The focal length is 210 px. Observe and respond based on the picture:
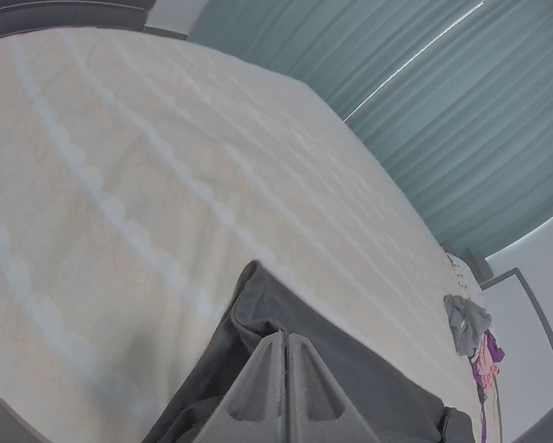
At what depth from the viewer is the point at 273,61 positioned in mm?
1436

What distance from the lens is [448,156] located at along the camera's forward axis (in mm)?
1219

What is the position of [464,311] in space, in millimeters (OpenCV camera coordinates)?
(629, 296, 515)

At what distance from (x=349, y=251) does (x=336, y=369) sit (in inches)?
7.23

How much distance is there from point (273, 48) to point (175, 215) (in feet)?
5.980

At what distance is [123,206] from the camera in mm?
138

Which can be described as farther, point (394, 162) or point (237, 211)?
point (394, 162)

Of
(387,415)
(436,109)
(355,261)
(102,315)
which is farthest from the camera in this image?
(436,109)

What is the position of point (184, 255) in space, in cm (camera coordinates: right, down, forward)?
(-7.0, 2.5, 15.1)

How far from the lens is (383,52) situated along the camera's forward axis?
1.109 m

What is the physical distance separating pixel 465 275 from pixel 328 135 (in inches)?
50.99

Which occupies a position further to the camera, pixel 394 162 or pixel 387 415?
pixel 394 162

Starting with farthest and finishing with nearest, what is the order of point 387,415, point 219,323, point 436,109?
point 436,109 → point 387,415 → point 219,323

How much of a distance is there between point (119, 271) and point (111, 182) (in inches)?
2.79

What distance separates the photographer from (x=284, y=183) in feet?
0.983

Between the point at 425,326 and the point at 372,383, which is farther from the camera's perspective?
the point at 425,326

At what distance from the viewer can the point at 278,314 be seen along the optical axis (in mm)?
163

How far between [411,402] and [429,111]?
5.381 feet

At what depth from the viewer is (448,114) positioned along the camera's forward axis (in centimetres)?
109.4

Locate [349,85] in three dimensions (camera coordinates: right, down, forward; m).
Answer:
(0.512, -0.980, 1.308)

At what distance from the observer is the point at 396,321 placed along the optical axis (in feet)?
0.959

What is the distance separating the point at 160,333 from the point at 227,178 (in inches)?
6.57

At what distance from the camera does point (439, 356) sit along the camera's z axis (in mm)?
338
